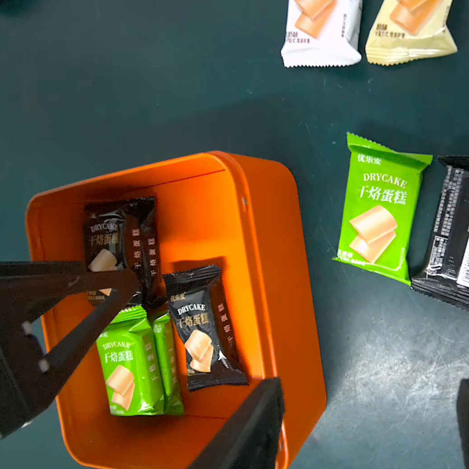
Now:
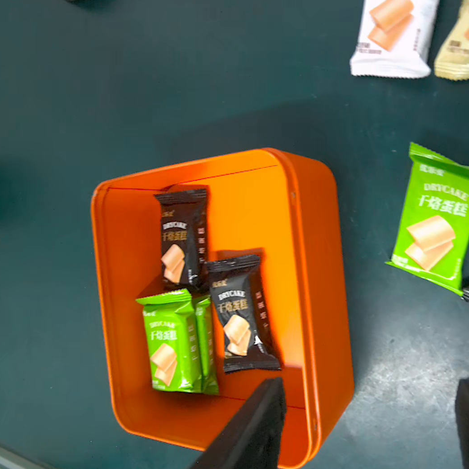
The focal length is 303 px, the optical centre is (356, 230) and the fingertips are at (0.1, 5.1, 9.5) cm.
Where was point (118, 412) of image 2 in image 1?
[70, 444]
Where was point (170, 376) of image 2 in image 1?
[128, 399]
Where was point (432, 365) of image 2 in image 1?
[389, 358]
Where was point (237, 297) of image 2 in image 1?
[197, 310]
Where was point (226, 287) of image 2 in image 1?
[185, 300]
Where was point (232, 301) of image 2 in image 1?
[191, 316]
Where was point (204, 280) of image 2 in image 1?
[157, 294]
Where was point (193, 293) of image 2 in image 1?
[147, 309]
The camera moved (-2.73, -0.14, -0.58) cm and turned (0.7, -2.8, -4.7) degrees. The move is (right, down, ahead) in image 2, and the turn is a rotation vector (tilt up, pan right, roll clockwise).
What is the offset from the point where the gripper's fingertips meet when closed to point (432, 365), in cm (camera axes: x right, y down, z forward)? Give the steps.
In image 1: (389, 358)
Lens distortion: small
Without the rotation = (389, 358) rotated by (-0.7, 2.8, 4.7) degrees = (393, 366)
Disparity in x = 393 − 432 = -39 px
Pixels from centre = 393 − 356 = 37 px
Depth = (focal length × move right − pixels from centre × move ahead) ÷ disparity = (303 × (-2.73) − 37 × (-0.58)) ÷ (-39) = (-827.19 − (-21.46)) ÷ (-39) = -805.73 ÷ (-39) = 20.7 cm
Right of the camera ≈ 5.2 cm
Down from the camera ≈ 8.6 cm
Offset = (right, down, depth) − fingertips = (5.2, 8.6, 20.7) − (0.1, 5.1, 9.5) = (5.1, 3.5, 11.2) cm
Would closing now pinch that exact spot? no
